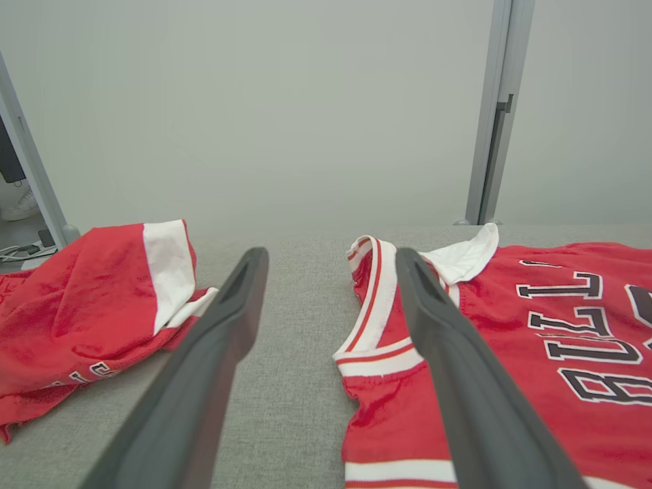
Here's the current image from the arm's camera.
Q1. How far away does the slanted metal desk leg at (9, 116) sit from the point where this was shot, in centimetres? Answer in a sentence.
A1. The slanted metal desk leg at (9, 116) is at a depth of 74.1 centimetres.

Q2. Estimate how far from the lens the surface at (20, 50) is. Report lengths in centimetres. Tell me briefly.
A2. The surface at (20, 50) sits 65.3 centimetres from the camera.

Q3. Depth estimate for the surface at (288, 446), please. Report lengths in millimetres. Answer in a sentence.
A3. The distance from the camera to the surface at (288, 446) is 198 millimetres.

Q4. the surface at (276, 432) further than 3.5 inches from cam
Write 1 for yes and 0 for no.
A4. 1

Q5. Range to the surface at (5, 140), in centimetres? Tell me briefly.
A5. The depth of the surface at (5, 140) is 132.1 centimetres.

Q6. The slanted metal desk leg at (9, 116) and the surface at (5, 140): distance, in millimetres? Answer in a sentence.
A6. A straight line from the slanted metal desk leg at (9, 116) to the surface at (5, 140) would be 824 millimetres long.

